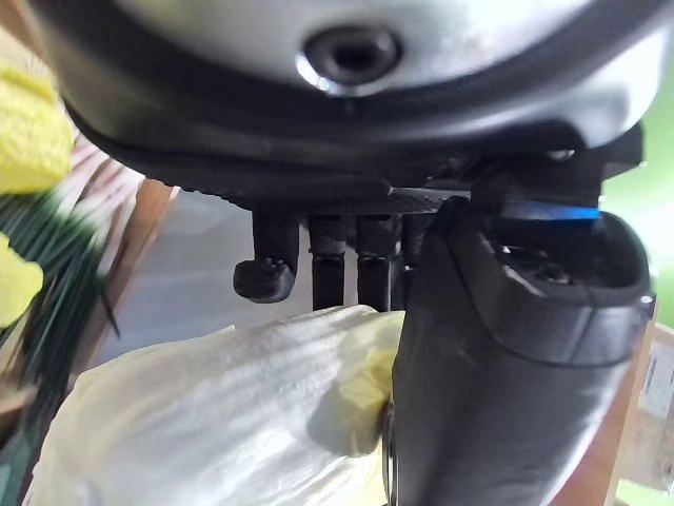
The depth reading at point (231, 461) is 8 cm.
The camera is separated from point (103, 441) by 7 cm.
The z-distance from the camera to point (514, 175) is 5 cm.
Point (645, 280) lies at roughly 4 cm from the camera.
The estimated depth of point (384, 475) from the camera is 9 cm.
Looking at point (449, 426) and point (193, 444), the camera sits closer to point (449, 426).
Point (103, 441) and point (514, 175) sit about 11 cm from each other.
